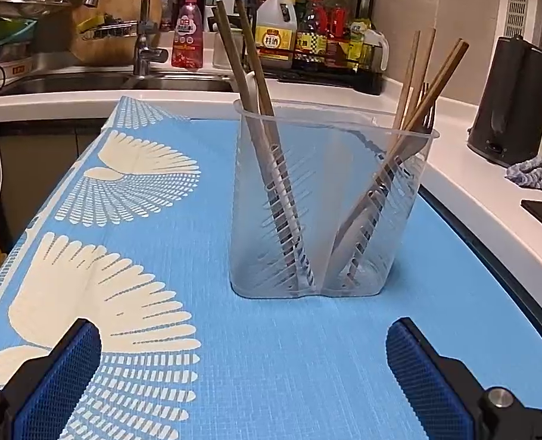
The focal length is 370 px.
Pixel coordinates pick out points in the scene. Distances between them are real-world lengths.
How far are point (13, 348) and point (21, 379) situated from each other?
0.584 feet

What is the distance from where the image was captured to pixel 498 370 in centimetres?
24.5

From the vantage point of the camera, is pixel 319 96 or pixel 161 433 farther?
pixel 319 96

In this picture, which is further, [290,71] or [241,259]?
[290,71]

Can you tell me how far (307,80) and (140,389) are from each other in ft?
3.305

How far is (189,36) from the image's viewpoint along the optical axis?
101.6cm

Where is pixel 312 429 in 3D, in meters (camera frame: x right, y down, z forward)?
(0.028, 0.128, 0.198)

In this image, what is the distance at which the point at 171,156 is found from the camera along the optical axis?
519mm

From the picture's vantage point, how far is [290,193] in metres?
0.265

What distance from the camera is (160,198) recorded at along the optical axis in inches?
16.11

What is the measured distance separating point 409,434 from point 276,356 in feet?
0.360

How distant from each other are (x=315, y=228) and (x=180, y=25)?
995mm

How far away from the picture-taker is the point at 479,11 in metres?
0.748

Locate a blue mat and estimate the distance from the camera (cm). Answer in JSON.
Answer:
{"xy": [304, 427], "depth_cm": 19.9}

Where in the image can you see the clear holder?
[330,211]

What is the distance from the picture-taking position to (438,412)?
7.6 centimetres

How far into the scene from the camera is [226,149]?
56.7 cm

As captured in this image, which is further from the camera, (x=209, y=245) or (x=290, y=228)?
(x=209, y=245)

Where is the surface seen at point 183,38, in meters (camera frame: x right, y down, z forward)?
(-0.266, -0.564, 1.020)
